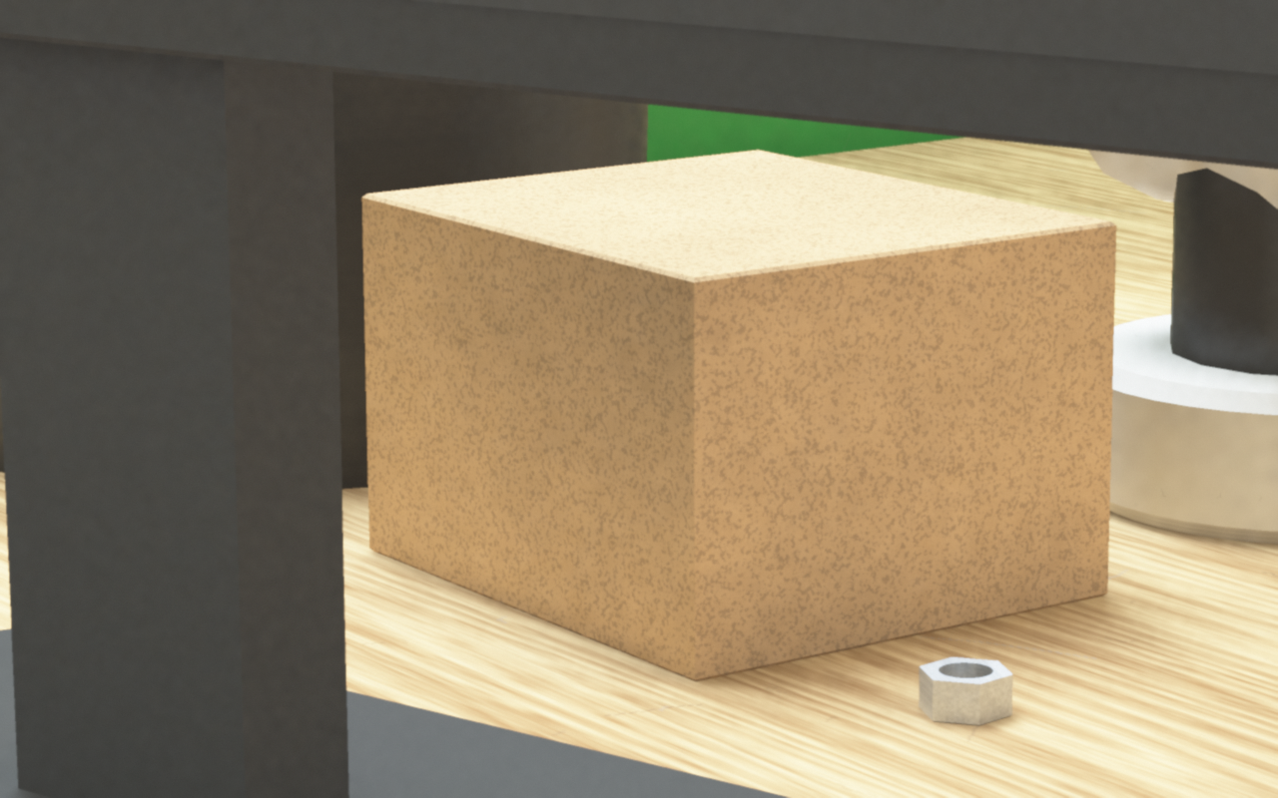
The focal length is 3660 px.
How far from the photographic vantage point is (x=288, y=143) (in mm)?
589

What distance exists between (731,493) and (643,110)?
24.1cm

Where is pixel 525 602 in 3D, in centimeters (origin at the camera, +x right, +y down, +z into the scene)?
(-2.4, 4.3, 77.8)

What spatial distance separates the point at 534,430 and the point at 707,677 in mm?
70

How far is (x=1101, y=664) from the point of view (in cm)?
74.1

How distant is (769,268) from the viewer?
0.722m

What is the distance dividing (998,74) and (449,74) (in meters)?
0.095

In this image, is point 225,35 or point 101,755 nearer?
point 225,35

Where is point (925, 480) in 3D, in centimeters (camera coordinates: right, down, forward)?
(5.9, 1.7, 75.5)

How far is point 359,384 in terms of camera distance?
883 mm

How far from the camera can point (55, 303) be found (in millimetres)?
609

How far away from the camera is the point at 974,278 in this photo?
753mm

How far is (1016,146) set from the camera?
4.675 ft

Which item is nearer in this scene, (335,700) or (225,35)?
(225,35)

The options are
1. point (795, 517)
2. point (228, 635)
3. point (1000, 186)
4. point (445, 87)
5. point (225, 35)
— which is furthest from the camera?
point (1000, 186)

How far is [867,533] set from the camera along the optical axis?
2.455 feet

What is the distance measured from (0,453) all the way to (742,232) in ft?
0.770
